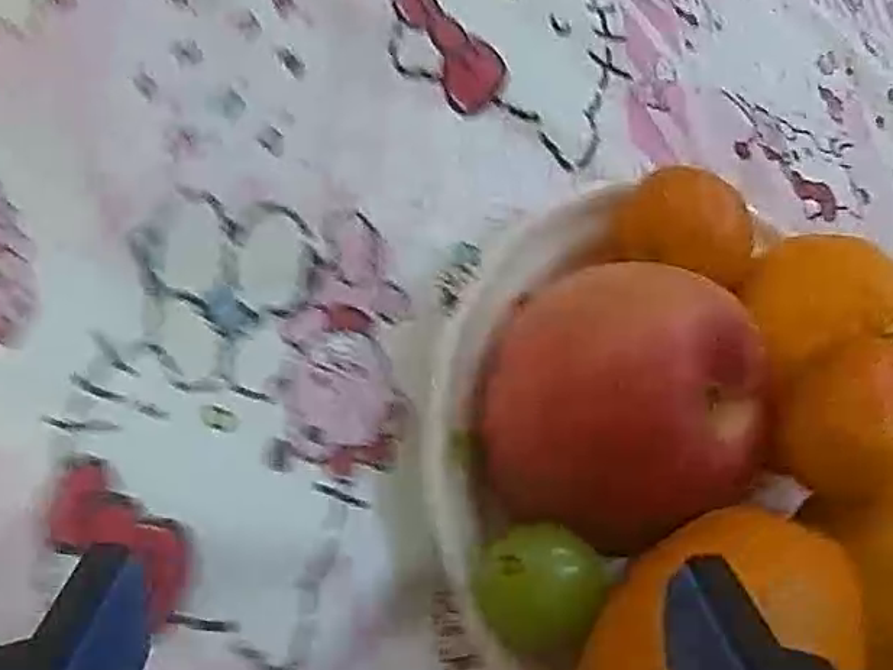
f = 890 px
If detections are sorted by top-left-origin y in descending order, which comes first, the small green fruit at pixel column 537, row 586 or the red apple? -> The small green fruit
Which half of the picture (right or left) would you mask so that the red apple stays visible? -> Left
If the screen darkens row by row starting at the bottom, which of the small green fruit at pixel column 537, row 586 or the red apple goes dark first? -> The small green fruit
